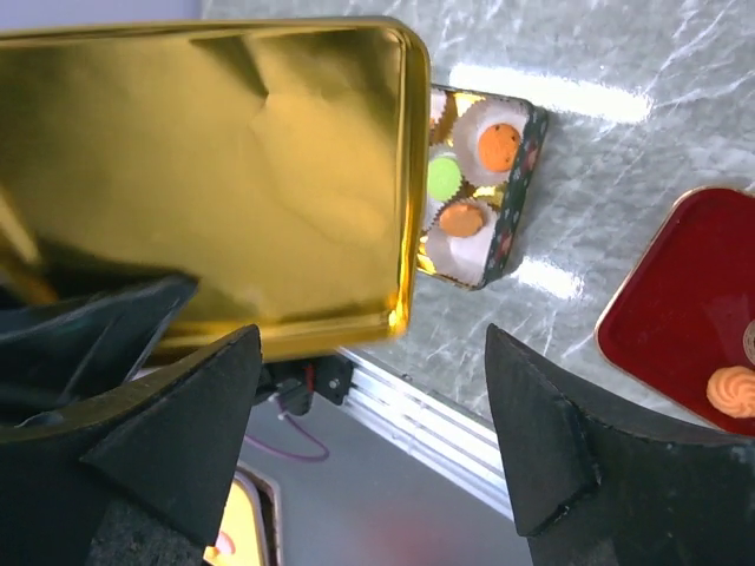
To get the lid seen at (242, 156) onto the orange swirl cookie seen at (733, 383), is the required image direction down or up? down
Can you say whether moving the gripper left would take it toward the orange swirl cookie? (Y/N) N
If the robot picked up the lid, would it need to carry it left or right to reach the orange swirl cookie? right
When the lid is the comparison point, does the orange swirl cookie sit closer to the camera or farther from it? farther
